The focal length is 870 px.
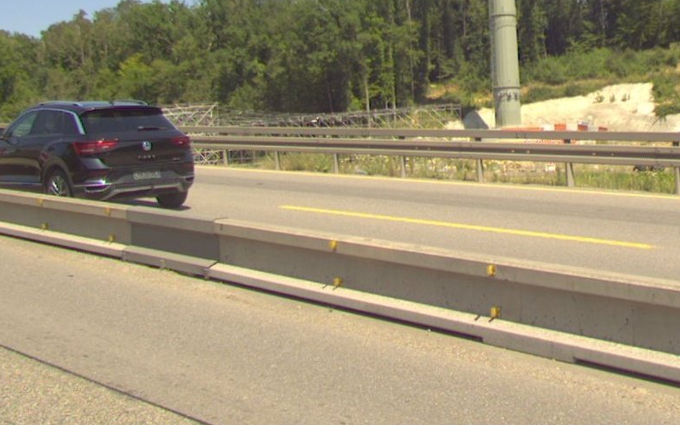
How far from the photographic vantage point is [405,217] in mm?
11286

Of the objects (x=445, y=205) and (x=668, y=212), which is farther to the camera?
(x=445, y=205)

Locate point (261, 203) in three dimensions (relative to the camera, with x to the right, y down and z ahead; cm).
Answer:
(-111, -15, 1335)

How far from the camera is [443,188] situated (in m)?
14.4

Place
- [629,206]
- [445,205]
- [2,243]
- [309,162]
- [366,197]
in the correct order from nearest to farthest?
[2,243], [629,206], [445,205], [366,197], [309,162]

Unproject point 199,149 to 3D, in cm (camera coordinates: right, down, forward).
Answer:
(-168, -76, 1102)

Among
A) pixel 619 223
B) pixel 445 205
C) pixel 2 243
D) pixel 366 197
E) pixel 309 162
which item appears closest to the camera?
pixel 619 223

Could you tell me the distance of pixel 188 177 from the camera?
10963 mm

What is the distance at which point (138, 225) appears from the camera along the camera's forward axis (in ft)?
28.3

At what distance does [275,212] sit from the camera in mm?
12167

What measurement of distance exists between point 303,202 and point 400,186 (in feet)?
7.66

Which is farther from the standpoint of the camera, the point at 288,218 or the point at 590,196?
the point at 590,196

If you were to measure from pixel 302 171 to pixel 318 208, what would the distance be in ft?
24.0

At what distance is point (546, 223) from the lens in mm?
10138

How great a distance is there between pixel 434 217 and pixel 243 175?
2.48 metres

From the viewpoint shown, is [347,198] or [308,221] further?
[347,198]

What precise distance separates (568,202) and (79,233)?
6266 millimetres

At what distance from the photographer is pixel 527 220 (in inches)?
408

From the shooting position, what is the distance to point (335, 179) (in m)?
16.8

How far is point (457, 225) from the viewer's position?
10237mm

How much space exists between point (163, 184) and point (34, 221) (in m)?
1.40

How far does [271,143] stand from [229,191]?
8.47 meters

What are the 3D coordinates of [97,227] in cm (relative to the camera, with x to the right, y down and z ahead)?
(-237, 12, 923)
